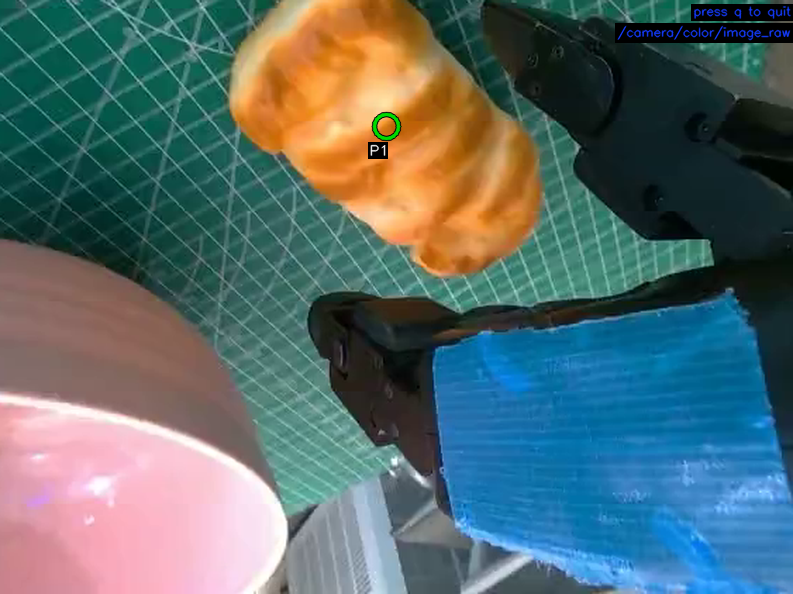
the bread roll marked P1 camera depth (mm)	152
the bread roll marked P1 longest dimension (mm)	111
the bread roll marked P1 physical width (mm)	57
